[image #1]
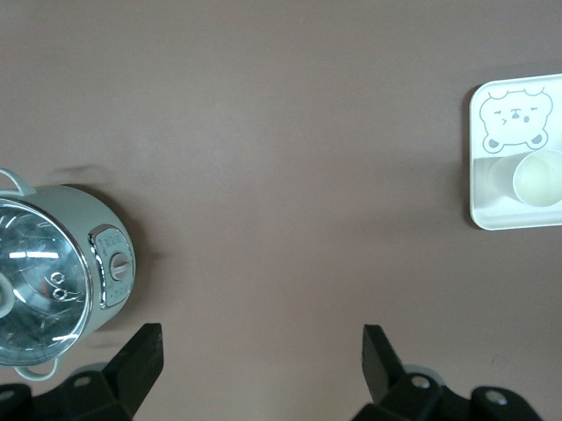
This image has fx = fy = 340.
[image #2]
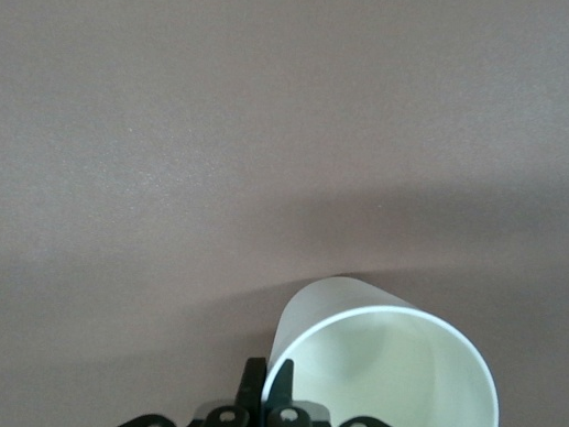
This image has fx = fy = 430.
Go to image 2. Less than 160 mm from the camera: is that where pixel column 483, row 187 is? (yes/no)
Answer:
no
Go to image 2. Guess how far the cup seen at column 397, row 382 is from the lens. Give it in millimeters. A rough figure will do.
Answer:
Roughly 190 mm.
